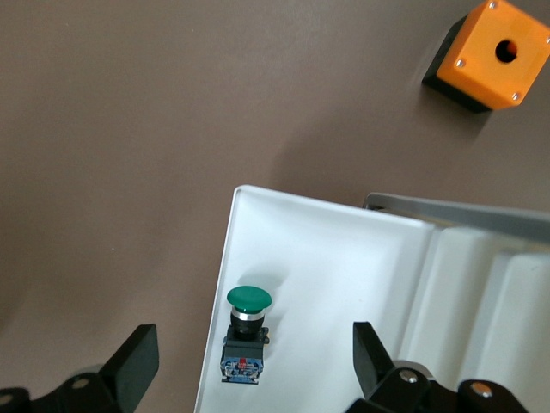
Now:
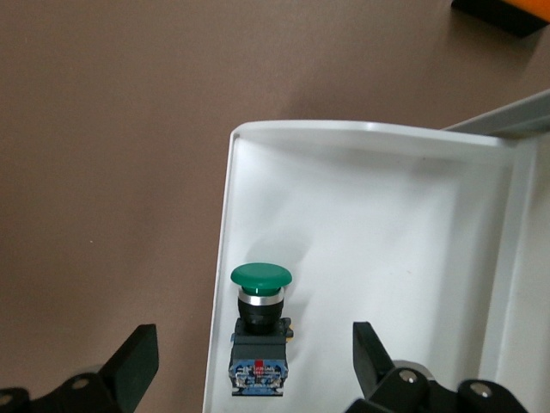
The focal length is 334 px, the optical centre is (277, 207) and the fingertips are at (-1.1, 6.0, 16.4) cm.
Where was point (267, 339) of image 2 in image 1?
[250, 343]
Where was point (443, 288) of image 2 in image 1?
[385, 313]
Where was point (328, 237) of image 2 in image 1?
[302, 271]
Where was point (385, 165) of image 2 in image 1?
[350, 221]
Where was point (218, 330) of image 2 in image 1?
[214, 332]
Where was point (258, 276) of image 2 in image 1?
[247, 299]
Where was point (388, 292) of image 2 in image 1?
[342, 314]
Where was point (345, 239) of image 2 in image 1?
[314, 273]
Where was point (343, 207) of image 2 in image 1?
[315, 250]
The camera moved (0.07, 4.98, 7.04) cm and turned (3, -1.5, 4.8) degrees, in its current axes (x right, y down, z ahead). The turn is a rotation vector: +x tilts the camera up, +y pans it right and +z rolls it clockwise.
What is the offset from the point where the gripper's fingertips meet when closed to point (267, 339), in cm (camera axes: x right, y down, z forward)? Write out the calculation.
Same point in image 1: (250, 343)
Lens distortion: small
Corrected for the turn = (250, 343) rotated by (-3, 1.5, -4.8) degrees = (271, 365)
Shift in y = 365 - 339 = 26 px
Pixels from centre = 365 - 207 = 158 px
Depth = (focal length * move down - pixels from centre * move ahead) / shift = (334 * 4.98 - 158 * 7.04) / 26 = (1663.32 - 1112.32) / 26 = 551 / 26 = 21.2 cm
Right of the camera = (x - centre x) * depth / focal length = (267 - 277) * 21.2 / 334 = -0.6 cm
Down from the camera = (y - centre y) * depth / focal length = (339 - 207) * 21.2 / 334 = 8.4 cm
From the fingertips = (right, down, depth) - fingertips = (-0.6, 8.4, 21.2) - (-1.1, 6.0, 16.4) = (0.5, 2.4, 4.8) cm
Between the fingers? no
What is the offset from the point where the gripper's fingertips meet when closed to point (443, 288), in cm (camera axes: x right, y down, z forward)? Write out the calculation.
Same point in image 1: (385, 313)
Lens distortion: small
Corrected for the turn = (385, 313) rotated by (-3, 1.5, -4.8) degrees = (406, 324)
Shift in x = 406 - 443 = -37 px
Pixels from centre = 406 - 277 = 129 px
Depth = (focal length * move right - pixels from centre * move ahead) / shift = (334 * 0.07 - 129 * 7.04) / (-37) = (23.38 - 908.16) / (-37) = -884.78 / (-37) = 23.9 cm
Right of the camera ≈ 12.1 cm
Down from the camera ≈ 5.8 cm
From the fingertips = (right, down, depth) - fingertips = (12.1, 5.8, 23.9) - (-1.1, 6.0, 16.4) = (13.2, -0.2, 7.5) cm
Between the fingers? no
